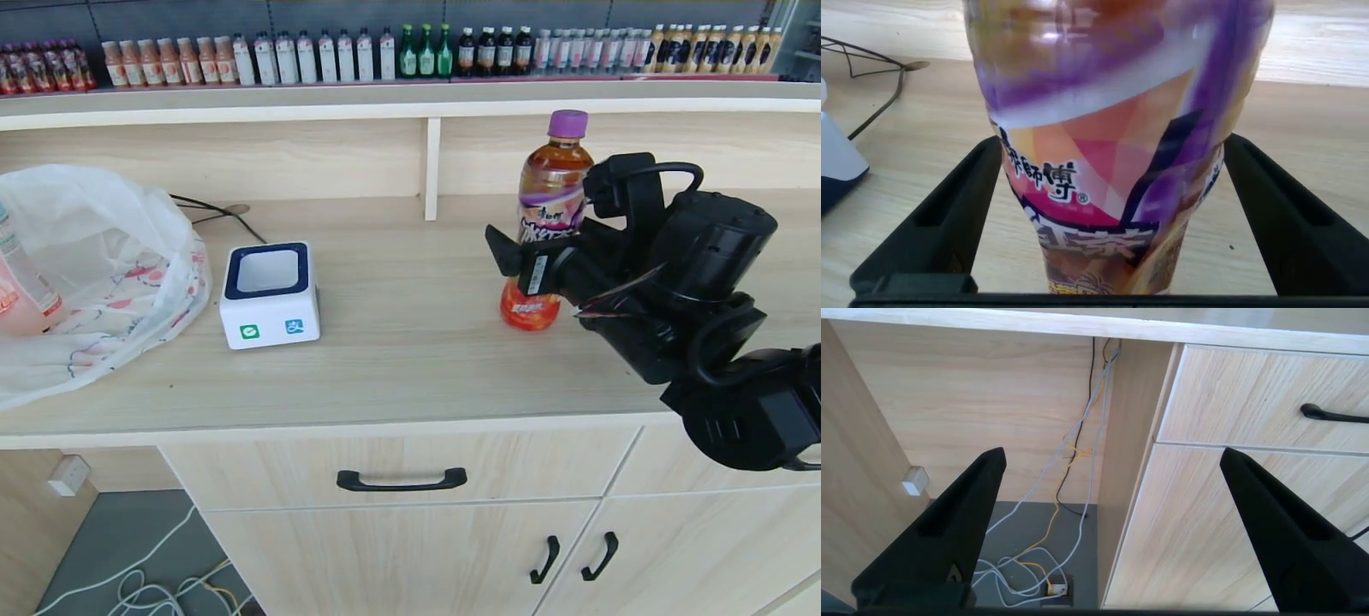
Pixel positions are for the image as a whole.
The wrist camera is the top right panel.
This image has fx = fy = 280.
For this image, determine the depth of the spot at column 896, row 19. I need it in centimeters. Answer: 49.7 centimeters
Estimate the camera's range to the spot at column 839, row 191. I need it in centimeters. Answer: 24.4 centimeters
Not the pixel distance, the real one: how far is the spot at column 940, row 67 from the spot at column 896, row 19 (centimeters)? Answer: 12.4 centimeters
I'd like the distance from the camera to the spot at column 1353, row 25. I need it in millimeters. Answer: 325 millimeters
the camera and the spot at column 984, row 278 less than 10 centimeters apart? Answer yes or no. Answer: no
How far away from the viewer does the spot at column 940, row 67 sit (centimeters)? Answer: 48.6 centimeters
